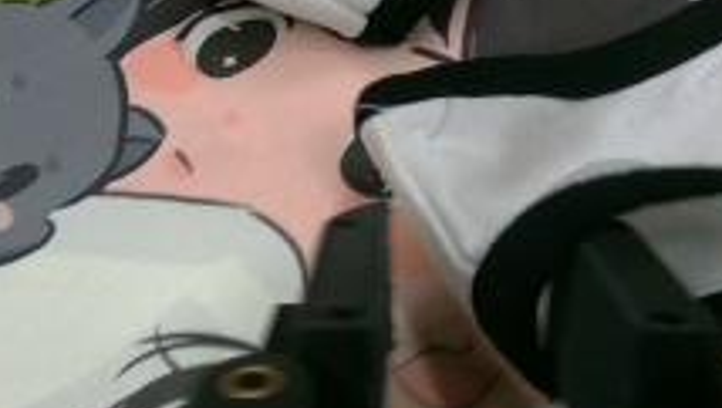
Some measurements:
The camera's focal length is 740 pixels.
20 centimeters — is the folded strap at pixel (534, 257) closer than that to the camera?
yes
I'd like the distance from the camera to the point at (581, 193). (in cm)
8.4 centimeters
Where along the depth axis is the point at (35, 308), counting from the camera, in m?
0.125 meters
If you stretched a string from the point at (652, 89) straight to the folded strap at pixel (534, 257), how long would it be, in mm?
52 millimeters
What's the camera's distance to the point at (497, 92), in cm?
10.8 centimeters
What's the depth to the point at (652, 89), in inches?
4.7 inches
